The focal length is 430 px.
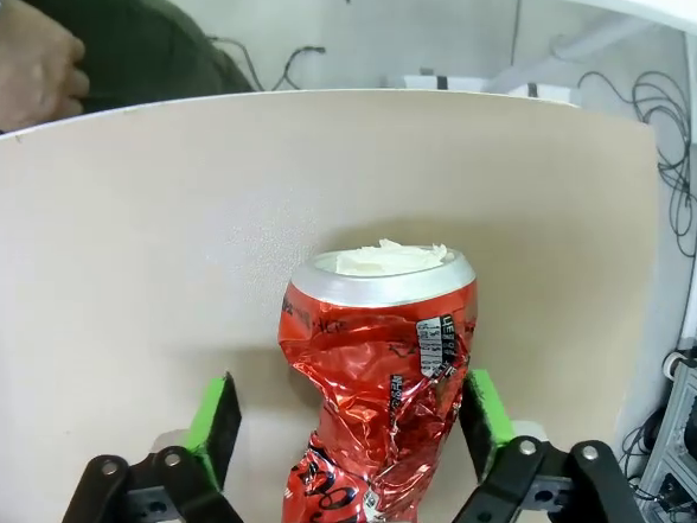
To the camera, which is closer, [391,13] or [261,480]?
[261,480]

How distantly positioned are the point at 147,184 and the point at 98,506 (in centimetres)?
11.4

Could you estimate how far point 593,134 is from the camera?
5.53 inches

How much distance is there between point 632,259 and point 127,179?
202mm

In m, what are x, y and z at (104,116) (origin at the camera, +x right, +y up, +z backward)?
(-0.095, 0.058, -0.144)

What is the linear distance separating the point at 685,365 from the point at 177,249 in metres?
1.377

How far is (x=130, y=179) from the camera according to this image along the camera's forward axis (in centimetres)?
14.7

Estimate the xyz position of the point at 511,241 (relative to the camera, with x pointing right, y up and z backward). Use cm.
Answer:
(5.9, 0.8, -14.9)

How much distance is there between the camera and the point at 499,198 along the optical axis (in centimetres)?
14.5

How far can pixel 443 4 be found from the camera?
3.103 ft

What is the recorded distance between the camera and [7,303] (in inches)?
6.30

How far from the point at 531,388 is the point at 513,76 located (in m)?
1.024

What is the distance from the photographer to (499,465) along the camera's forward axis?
89mm

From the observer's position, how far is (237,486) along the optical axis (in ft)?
0.569

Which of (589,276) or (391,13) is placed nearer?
(589,276)

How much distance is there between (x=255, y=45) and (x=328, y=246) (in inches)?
40.19

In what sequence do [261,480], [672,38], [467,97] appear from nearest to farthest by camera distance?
[467,97] → [261,480] → [672,38]

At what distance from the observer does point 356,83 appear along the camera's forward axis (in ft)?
3.265

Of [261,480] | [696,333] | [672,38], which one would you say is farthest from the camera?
[696,333]

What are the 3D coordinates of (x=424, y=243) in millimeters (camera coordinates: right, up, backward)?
(27, 6, -149)

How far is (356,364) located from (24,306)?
161 millimetres

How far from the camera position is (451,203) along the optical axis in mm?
146

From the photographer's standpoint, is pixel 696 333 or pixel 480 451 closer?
pixel 480 451
